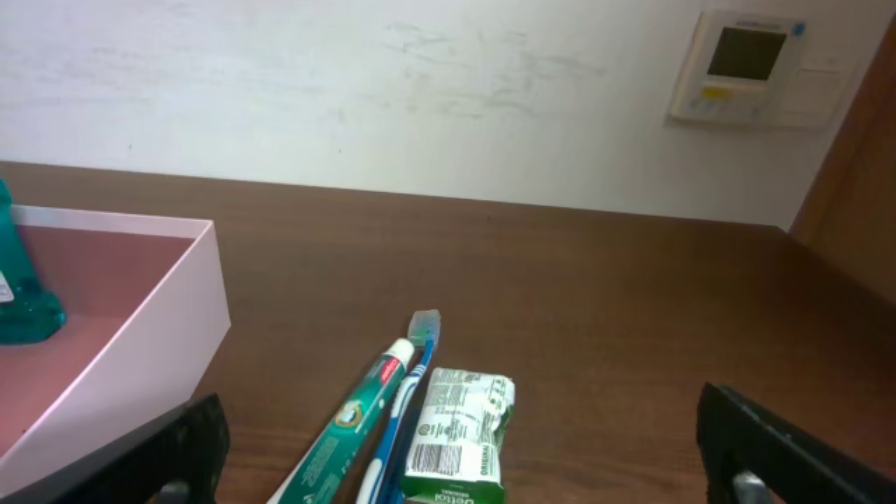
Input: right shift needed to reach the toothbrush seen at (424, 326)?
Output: No
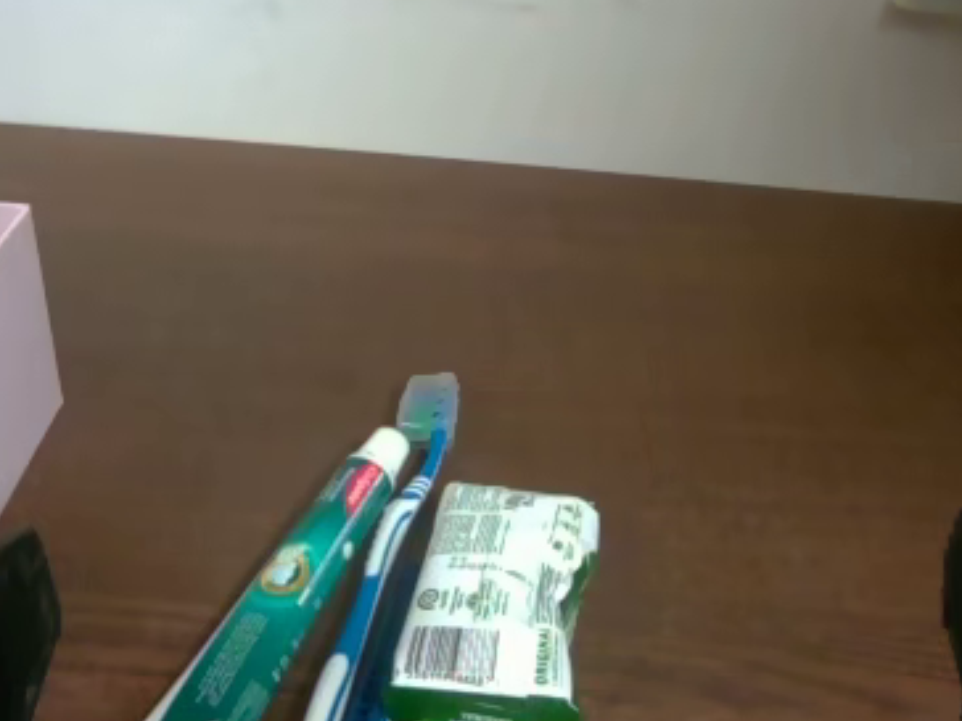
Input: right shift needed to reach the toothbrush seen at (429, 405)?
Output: No
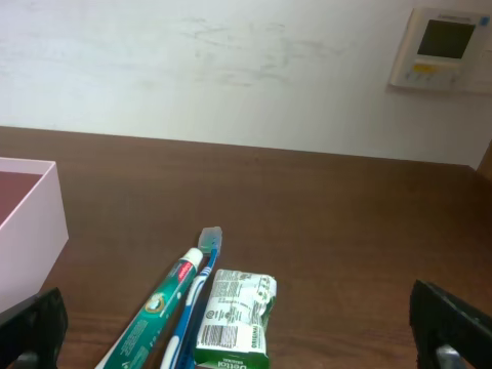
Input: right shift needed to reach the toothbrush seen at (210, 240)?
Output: No
